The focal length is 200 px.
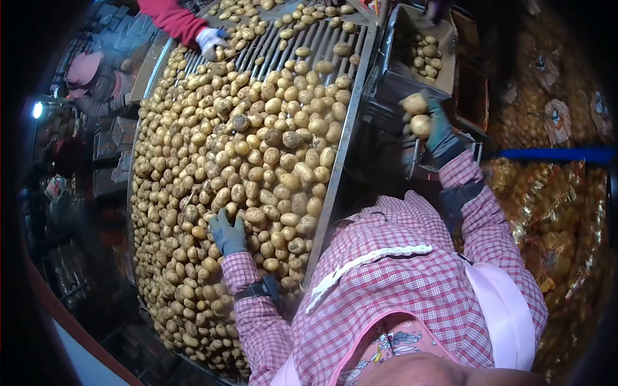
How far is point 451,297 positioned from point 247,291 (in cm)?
42.7

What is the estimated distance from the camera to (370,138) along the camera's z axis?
140.7 centimetres

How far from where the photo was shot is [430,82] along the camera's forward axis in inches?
25.30

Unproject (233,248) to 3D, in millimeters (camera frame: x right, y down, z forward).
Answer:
(-226, 113, 474)

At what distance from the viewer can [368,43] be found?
1.610ft

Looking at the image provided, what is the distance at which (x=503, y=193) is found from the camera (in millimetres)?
758

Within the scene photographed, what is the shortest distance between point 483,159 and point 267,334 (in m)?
1.72

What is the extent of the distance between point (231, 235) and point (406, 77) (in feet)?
2.53

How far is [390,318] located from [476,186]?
13.04 inches

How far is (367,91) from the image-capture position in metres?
0.83

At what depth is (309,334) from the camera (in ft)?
0.63

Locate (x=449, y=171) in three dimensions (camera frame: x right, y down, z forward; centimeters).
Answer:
(27.0, -6.8, 34.6)

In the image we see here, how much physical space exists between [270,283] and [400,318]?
1.253 ft

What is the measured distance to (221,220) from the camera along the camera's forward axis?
50.9 cm

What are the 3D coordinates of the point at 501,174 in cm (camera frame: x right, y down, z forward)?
(106.4, -17.9, 78.0)

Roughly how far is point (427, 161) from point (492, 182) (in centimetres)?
63.6

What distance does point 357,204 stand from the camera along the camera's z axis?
1.63 m

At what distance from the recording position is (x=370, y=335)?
0.17 metres
